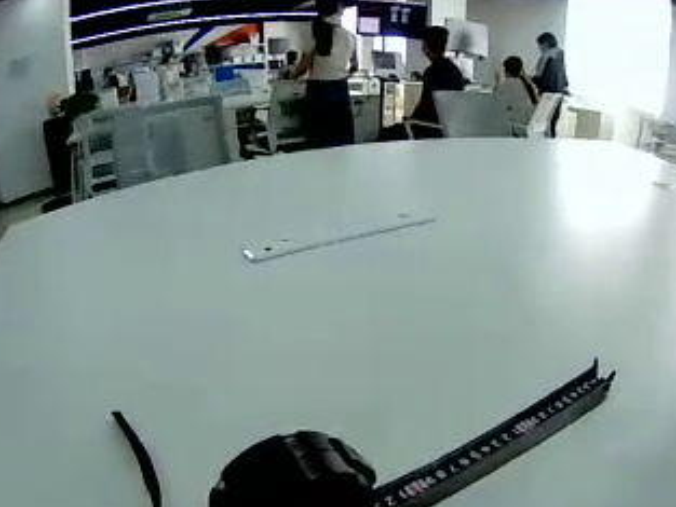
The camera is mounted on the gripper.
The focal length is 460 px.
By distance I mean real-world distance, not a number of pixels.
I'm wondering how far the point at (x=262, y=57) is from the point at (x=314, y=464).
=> 6510 mm
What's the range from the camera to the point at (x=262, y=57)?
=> 5938 mm
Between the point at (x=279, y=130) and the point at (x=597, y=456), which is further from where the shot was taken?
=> The point at (x=279, y=130)
